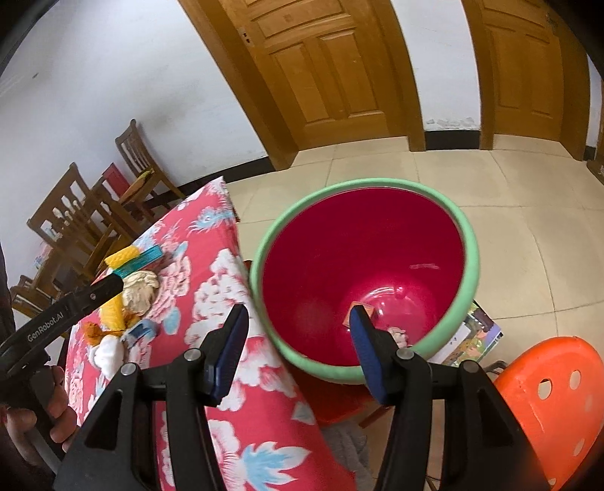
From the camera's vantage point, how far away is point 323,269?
0.384 metres

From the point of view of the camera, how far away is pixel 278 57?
104.4 centimetres

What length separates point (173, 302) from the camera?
10.24 inches

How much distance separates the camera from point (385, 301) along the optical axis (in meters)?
0.434

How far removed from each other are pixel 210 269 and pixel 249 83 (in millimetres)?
1328

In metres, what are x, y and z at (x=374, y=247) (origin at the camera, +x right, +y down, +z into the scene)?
(0.124, -0.004, 0.372)

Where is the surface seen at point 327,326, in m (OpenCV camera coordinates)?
(0.048, 0.135, 0.393)

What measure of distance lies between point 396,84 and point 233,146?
1.141 meters

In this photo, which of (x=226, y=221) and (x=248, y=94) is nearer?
(x=226, y=221)

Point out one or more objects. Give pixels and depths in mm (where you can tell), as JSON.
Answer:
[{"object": "orange plastic stool", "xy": [547, 400]}, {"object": "printed booklet", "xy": [475, 335], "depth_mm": 315}]

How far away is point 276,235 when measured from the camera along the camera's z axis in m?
0.302

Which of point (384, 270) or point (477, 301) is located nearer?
point (384, 270)

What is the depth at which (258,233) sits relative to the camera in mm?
1210

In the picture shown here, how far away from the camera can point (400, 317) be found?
1.327 ft

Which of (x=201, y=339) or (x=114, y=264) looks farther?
(x=114, y=264)

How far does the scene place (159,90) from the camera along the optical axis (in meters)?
1.110

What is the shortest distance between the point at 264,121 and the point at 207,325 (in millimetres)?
1364

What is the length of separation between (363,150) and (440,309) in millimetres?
1242
